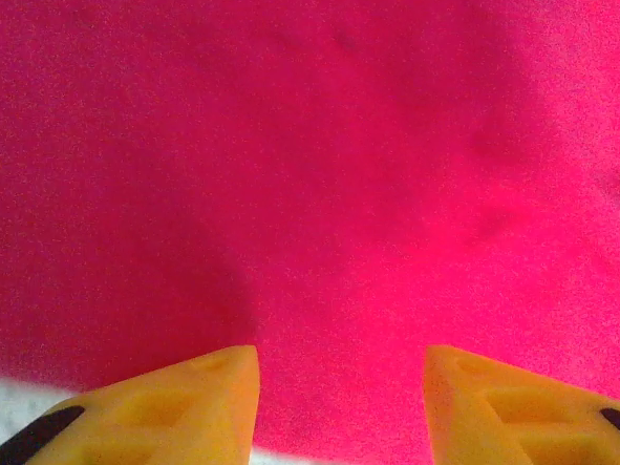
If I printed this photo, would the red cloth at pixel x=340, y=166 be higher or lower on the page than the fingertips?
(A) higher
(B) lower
A
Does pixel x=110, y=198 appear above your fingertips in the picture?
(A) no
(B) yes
B
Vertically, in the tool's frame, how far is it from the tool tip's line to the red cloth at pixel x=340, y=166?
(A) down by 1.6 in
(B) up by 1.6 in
B
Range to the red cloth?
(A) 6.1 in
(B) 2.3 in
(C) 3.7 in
C
